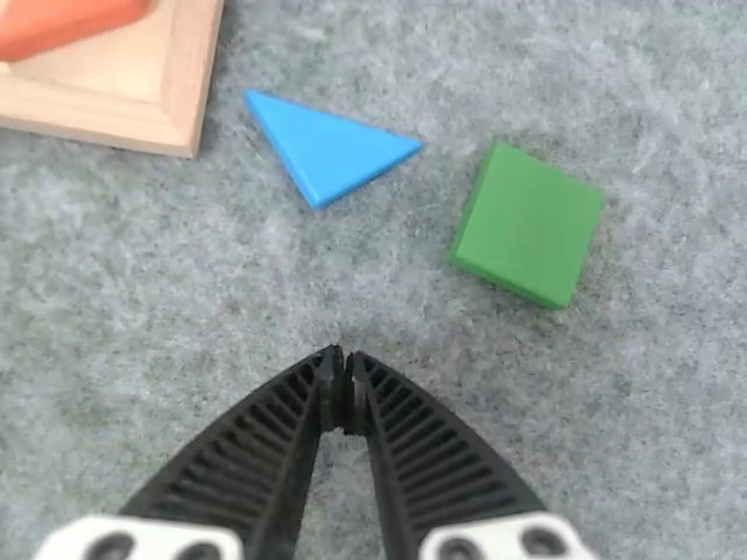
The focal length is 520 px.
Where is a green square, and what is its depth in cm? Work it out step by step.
Position in the image: (529, 223)
Edge pixels: (468, 203), (588, 249)
Size in pixels = sqrt((588 - 468)^2 + (249 - 203)^2) = 129 px
Real size: about 3.6 cm
Depth = focal length * real size / size in pixels = 520 * 3.6 / 129 = 14.5 cm
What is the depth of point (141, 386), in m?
0.128
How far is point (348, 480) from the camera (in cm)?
13.5
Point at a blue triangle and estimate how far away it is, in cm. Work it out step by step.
Position in the image: (328, 152)
Edge pixels: (308, 202), (334, 115)
Size in pixels = sqrt((334 - 308)^2 + (202 - 115)^2) = 91 px
Real size: about 2.4 cm
Depth = focal length * real size / size in pixels = 520 * 2.4 / 91 = 13.7 cm
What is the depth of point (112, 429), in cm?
12.6
